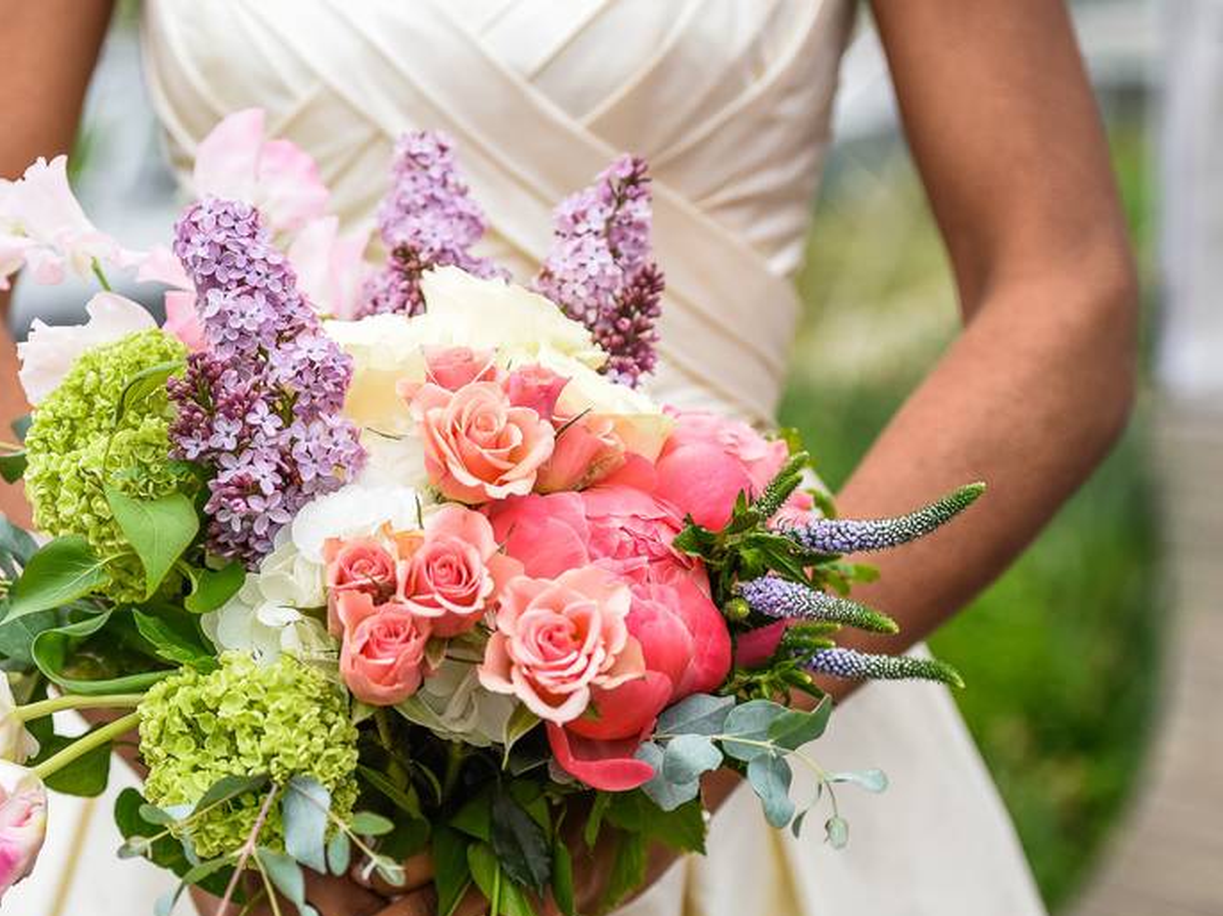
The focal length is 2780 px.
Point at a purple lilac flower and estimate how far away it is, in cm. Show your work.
Location: (255, 384)
Endpoints: (230, 202), (270, 547)
Size in pixels = sqrt((270 - 230)^2 + (547 - 202)^2) = 347 px
Actual size: about 12.5 cm
Distance from the camera = focal length * actual size / size in pixels = 2780 * 12.5 / 347 = 100.1 cm
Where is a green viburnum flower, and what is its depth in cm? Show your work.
Location: (106, 451)
Endpoints: (102, 590), (131, 334)
Size in pixels = sqrt((131 - 102)^2 + (590 - 334)^2) = 258 px
Actual size: about 9.6 cm
Distance from the camera = focal length * actual size / size in pixels = 2780 * 9.6 / 258 = 103.4 cm
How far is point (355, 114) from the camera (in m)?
1.35
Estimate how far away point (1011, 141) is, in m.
1.30
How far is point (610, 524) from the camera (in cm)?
101.8
